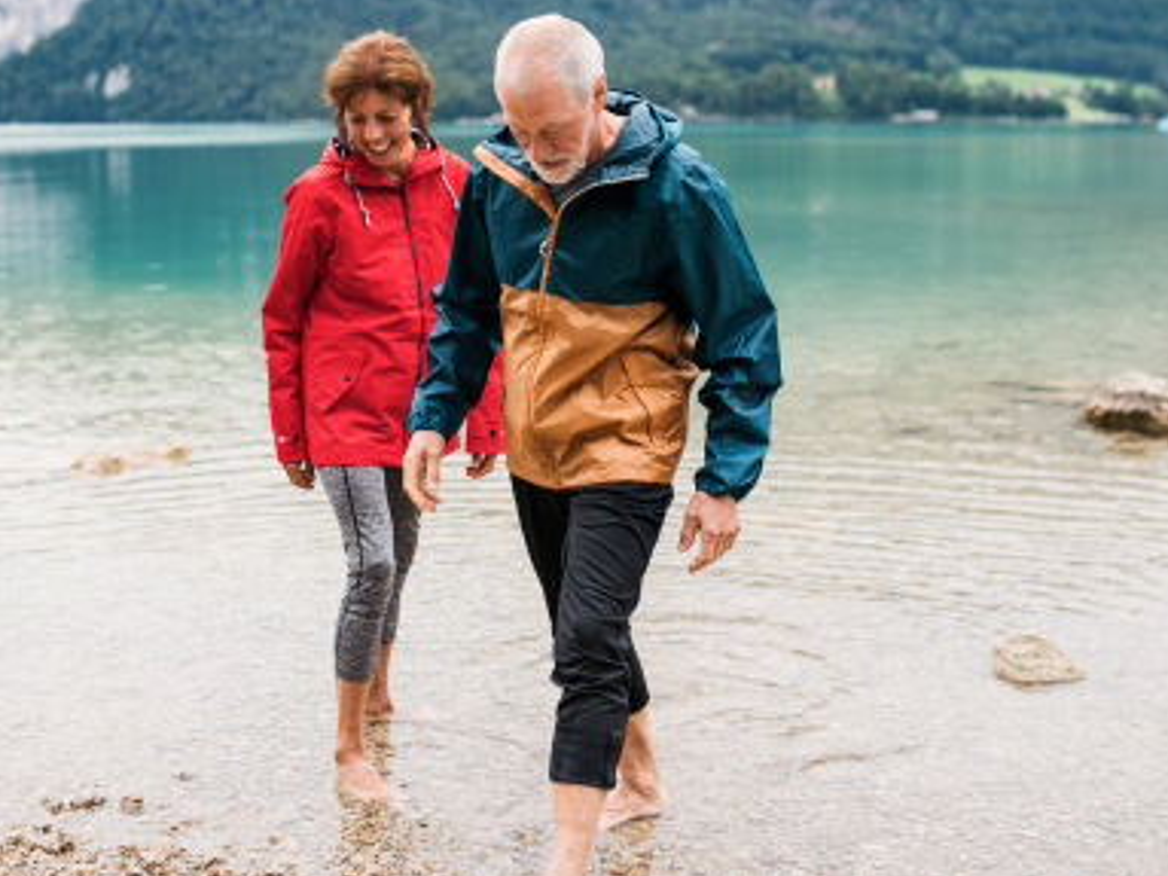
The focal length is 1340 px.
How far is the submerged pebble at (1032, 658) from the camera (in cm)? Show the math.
Endpoints: (992, 669), (1083, 669)
Real span ≈ 37.3 cm
Span in the image = 1083 - 992 = 91 px
Depth = focal length * real span / span in the image = 1340 * 37.3 / 91 = 549.3 cm
